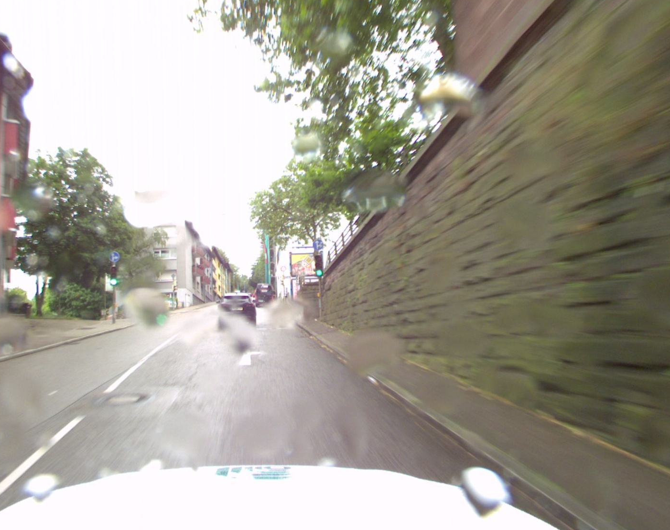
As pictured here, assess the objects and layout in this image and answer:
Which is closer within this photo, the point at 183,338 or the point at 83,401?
the point at 83,401

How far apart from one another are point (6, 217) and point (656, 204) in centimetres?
1681

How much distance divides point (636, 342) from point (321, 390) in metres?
4.13

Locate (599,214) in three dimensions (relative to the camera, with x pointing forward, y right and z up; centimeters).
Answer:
(539, 261, 49)

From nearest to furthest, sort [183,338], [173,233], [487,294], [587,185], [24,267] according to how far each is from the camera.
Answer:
[587,185] → [487,294] → [183,338] → [24,267] → [173,233]

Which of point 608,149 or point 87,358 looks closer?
point 608,149

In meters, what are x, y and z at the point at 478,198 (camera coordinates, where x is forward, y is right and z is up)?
(8.28, 2.23, 1.06)

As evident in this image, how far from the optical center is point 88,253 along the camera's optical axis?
28332mm

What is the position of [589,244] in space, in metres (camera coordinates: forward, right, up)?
(5.42, 2.54, 0.19)

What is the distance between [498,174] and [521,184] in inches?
30.8

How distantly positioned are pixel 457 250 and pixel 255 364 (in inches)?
185

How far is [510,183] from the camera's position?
7.33m

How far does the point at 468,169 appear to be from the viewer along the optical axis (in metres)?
8.63

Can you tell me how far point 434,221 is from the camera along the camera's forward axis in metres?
9.92

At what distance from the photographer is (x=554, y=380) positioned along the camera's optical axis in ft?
17.8

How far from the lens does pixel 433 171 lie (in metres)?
10.4

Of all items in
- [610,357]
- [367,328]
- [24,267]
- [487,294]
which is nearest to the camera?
[610,357]

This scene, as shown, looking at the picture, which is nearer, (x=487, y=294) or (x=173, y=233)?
(x=487, y=294)

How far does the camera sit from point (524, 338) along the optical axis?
6236 millimetres

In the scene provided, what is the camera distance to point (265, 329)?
2019 cm

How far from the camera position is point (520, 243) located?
676 centimetres

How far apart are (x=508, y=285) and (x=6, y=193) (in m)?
17.8

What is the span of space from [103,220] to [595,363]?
3126 centimetres
